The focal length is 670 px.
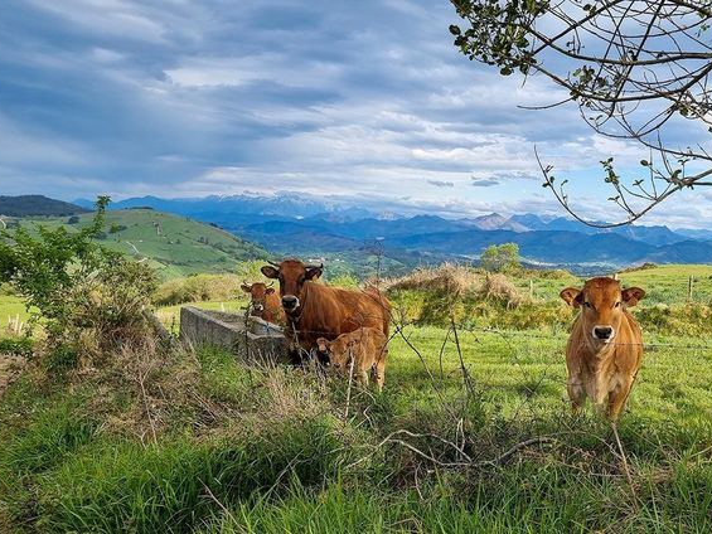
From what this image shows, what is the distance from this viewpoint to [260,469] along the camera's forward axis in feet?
17.0

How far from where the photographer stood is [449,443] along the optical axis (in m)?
4.95

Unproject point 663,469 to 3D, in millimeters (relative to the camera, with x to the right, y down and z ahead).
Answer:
(1969, 1295, 4282)

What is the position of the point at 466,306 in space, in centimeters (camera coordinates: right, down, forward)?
(480, 172, 2900)

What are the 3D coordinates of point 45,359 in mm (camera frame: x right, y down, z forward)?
(-5039, 1507, 10970)

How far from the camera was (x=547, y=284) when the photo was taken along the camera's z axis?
41608mm

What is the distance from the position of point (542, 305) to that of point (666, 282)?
16587mm

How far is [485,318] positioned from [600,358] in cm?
1871

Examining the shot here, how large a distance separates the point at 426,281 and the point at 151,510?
28.7 metres

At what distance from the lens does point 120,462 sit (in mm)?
5730

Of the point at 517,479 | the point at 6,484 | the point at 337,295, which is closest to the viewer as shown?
the point at 517,479

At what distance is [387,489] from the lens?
180 inches

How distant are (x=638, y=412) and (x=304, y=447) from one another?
21.6 feet

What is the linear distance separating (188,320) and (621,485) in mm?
11326

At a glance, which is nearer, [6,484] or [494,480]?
[494,480]

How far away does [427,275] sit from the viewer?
33499 millimetres

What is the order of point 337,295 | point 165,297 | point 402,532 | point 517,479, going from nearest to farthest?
1. point 402,532
2. point 517,479
3. point 337,295
4. point 165,297

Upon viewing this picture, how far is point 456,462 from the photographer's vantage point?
4583 mm

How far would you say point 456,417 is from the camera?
5469mm

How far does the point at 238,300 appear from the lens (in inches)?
1724

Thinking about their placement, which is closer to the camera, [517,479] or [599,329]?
[517,479]

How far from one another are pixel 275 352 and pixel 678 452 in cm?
679

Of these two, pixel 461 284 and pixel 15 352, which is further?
pixel 461 284
